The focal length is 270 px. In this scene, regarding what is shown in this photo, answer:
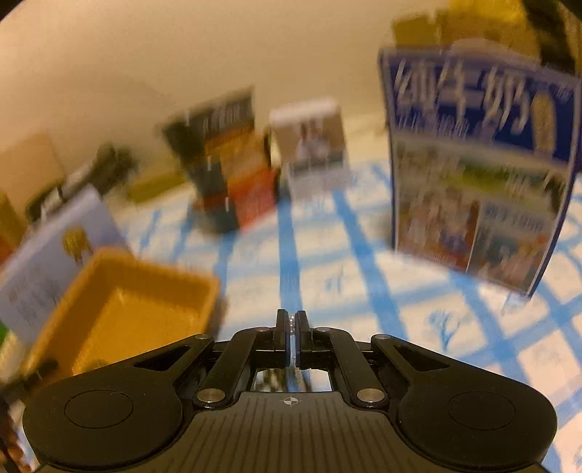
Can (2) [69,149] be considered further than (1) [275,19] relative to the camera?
Yes

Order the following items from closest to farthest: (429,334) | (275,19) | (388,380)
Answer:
1. (388,380)
2. (429,334)
3. (275,19)

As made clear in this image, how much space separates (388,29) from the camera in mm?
767

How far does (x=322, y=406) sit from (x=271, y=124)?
503 millimetres

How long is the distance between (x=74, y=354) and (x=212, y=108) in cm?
44.8

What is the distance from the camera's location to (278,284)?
396mm

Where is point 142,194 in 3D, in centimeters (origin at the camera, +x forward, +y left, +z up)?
(80.4, 49.5, 19.1)

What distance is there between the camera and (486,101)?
18.0 centimetres

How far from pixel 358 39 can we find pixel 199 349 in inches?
46.20

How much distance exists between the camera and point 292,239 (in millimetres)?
470

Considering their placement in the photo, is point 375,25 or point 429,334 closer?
point 429,334

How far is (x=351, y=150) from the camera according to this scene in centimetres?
75.5

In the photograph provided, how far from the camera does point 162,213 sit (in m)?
0.681

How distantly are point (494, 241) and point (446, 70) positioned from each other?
202 millimetres

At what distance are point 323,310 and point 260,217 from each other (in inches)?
11.11

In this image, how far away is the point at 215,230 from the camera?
53.8 centimetres

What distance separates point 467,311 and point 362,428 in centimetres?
30.9

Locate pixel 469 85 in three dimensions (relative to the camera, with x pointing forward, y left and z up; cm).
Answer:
(18.2, -17.3, 16.0)

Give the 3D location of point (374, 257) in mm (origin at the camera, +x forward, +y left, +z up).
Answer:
(391, -125, -9)

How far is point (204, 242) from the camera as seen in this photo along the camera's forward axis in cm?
53.9

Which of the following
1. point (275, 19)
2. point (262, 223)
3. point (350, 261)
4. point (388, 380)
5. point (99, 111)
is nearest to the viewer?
point (388, 380)

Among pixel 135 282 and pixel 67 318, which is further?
pixel 135 282

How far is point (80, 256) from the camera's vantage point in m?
0.334
